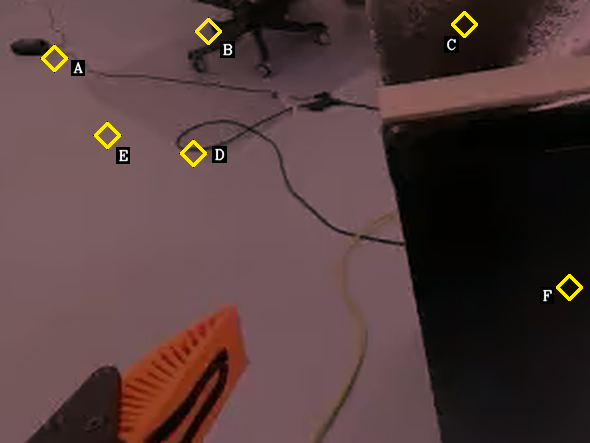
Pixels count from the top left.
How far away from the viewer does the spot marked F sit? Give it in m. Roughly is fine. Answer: 0.4 m
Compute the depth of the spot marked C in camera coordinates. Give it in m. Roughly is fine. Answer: 0.5 m
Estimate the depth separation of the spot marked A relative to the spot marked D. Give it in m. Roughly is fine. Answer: 1.0 m
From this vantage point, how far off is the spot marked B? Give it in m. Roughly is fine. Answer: 3.0 m
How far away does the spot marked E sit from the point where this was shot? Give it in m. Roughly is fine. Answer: 2.3 m
